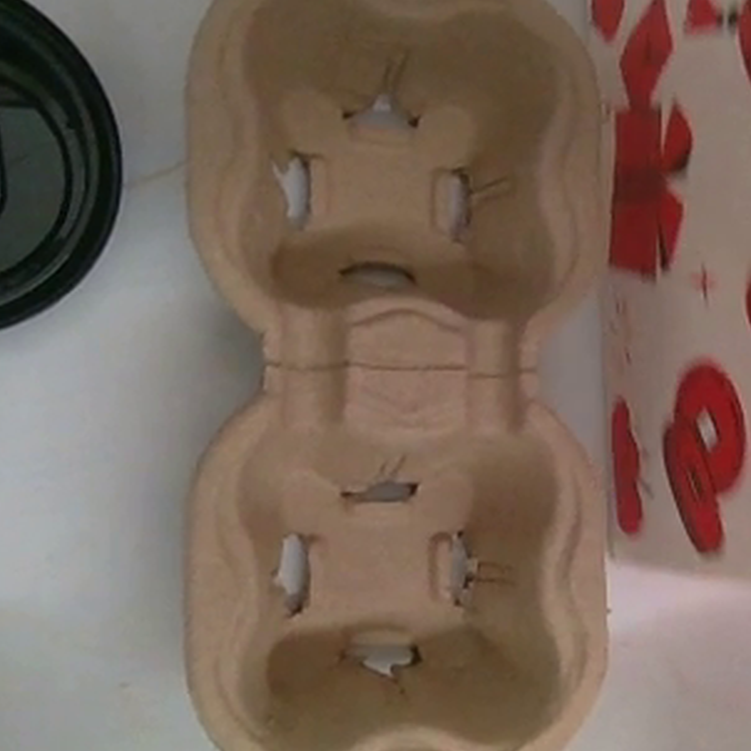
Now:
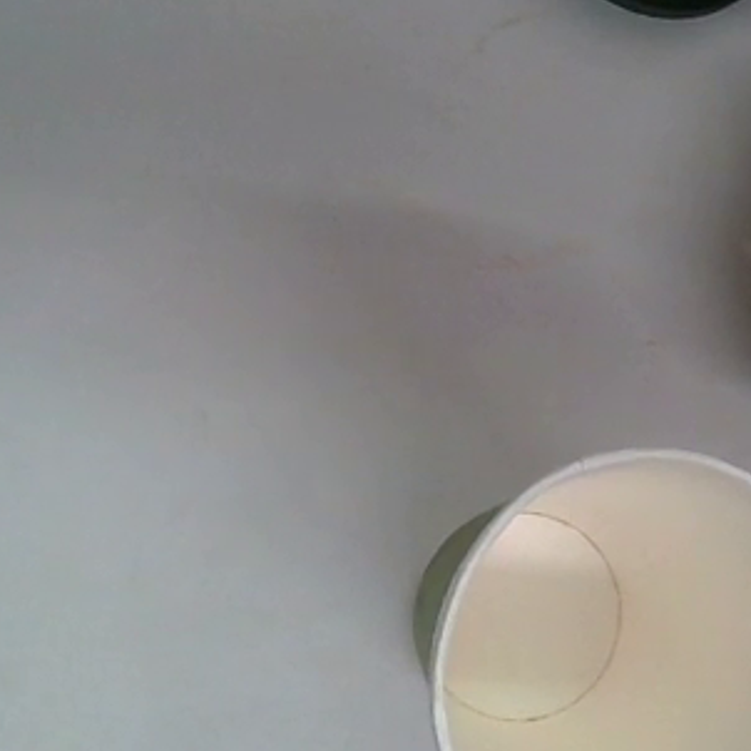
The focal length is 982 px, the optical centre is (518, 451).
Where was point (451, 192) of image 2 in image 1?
out of view
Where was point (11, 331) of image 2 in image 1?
out of view
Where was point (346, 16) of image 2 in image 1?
out of view
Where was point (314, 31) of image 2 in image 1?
out of view
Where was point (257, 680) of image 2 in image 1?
out of view
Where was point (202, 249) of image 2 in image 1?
out of view
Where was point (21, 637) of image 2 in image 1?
out of view
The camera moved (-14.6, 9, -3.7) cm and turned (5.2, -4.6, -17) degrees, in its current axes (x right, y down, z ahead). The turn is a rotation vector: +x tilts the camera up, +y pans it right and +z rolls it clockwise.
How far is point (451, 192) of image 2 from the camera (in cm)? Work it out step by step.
Same point in image 1: out of view, so can't triangulate
Depth by eye ≈ 29.2 cm
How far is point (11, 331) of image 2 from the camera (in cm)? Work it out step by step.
Same point in image 1: out of view, so can't triangulate
Depth by eye ≈ 26.0 cm
